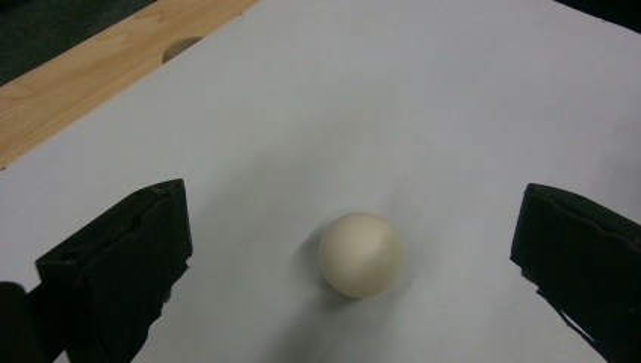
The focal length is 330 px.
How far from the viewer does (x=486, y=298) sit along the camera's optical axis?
0.170 meters

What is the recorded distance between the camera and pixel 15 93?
0.252 m

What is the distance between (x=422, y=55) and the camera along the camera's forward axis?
260 millimetres

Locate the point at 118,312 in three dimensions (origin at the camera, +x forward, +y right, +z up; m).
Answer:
(0.062, -0.038, -0.025)

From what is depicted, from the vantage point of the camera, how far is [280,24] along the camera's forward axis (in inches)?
10.72

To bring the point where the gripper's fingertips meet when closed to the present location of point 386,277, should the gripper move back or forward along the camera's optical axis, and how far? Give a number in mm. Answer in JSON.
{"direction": "forward", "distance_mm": 33}

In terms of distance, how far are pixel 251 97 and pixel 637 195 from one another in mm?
258

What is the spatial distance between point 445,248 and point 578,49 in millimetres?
227

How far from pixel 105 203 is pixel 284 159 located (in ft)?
0.350

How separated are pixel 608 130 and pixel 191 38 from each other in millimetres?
338

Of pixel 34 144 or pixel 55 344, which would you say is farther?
pixel 34 144

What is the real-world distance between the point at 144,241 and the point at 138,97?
0.196 meters

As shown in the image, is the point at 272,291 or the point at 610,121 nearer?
the point at 272,291

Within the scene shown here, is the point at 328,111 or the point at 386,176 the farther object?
the point at 328,111

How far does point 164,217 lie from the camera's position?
7.6cm

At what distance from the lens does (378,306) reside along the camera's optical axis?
0.166 meters

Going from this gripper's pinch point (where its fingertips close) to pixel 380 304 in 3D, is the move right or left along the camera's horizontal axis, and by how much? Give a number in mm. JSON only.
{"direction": "right", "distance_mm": 21}

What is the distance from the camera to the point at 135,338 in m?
0.066

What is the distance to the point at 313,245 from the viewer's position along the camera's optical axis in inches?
7.10

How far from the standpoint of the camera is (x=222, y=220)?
18.6cm

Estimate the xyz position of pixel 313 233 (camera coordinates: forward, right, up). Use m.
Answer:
(0.184, -0.004, -0.029)

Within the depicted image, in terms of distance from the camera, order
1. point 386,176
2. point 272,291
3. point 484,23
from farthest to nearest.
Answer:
point 484,23 → point 386,176 → point 272,291

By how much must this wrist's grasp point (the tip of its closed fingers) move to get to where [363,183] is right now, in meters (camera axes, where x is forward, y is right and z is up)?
(0.087, 0.017, 0.007)

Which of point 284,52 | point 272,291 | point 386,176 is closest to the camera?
point 272,291

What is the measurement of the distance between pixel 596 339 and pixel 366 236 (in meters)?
0.087

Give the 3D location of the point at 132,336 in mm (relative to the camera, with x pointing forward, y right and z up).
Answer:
(65, -38, -31)

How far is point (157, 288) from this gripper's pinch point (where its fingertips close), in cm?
6.3
